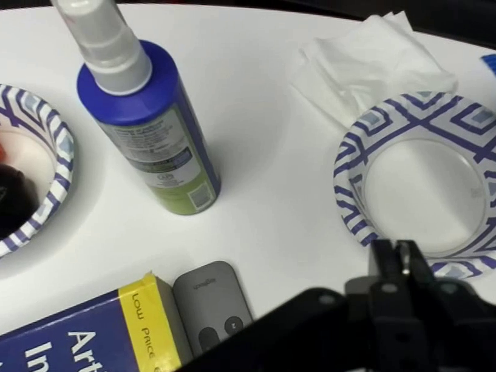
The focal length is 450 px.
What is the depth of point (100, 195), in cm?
35.1
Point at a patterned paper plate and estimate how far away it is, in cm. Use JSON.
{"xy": [441, 117], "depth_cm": 35.8}
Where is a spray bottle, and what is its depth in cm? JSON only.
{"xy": [133, 98], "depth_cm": 22.0}
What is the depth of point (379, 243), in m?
0.163
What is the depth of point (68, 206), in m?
0.347
